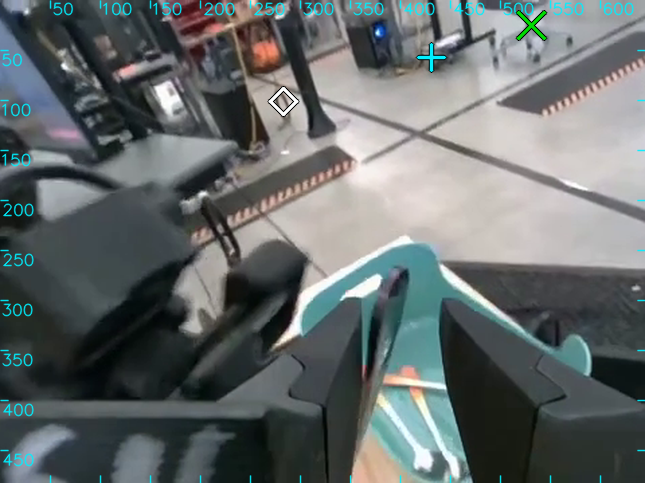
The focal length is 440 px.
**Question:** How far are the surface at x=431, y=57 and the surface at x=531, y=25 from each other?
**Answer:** 0.96 meters

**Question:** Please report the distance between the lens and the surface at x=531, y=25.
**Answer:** 3.87 meters

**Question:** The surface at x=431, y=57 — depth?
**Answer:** 4.13 meters

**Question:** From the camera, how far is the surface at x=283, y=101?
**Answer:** 4.34 meters

